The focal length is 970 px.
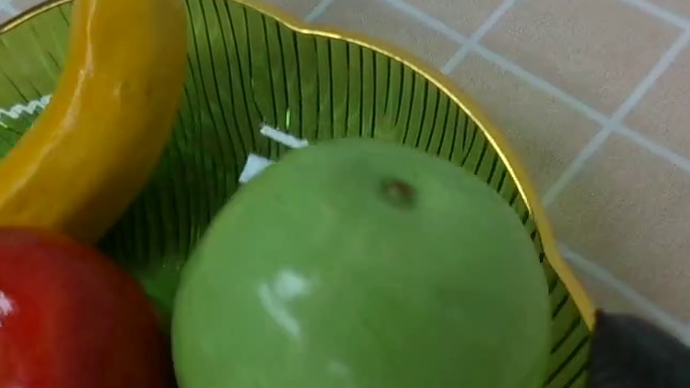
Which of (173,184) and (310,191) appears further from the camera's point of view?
(173,184)

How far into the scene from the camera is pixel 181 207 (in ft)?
0.959

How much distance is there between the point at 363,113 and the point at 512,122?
5.6 cm

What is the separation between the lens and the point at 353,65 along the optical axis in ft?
0.903

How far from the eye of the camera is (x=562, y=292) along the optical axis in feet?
0.772

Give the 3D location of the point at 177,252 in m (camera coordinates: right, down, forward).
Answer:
(-0.050, 0.018, 0.289)

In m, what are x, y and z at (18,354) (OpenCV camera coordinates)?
(-0.069, 0.034, 0.203)

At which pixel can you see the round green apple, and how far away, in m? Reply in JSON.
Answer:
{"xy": [358, 326], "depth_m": 0.182}

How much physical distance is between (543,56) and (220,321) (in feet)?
0.544

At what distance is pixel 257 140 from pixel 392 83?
0.152ft

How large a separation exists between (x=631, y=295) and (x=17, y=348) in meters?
0.163

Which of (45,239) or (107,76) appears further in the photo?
(107,76)

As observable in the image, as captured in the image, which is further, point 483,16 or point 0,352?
point 483,16

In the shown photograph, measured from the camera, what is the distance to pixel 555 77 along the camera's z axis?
1.026 ft

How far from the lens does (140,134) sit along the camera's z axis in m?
0.268

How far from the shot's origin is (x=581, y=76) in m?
0.312

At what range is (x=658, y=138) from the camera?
11.74 inches

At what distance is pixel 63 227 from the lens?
0.860 feet
